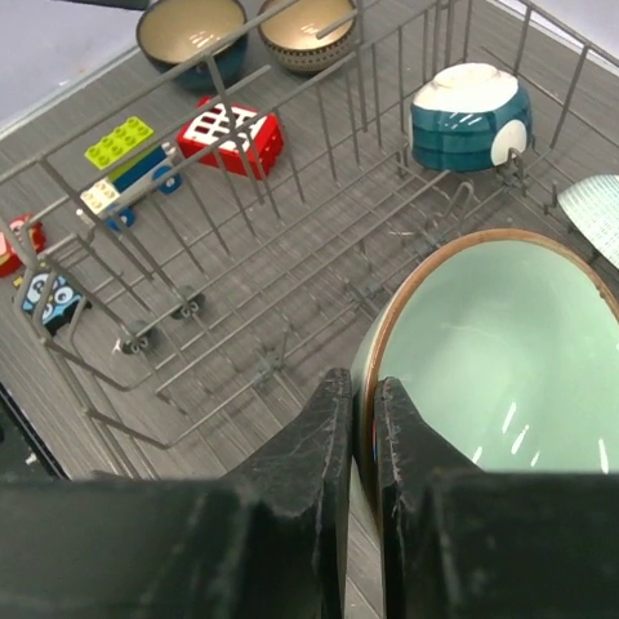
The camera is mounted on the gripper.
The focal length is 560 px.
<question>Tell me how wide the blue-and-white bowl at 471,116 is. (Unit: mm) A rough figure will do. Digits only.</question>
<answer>105</answer>
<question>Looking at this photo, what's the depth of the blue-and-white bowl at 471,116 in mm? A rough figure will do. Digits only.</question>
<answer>462</answer>
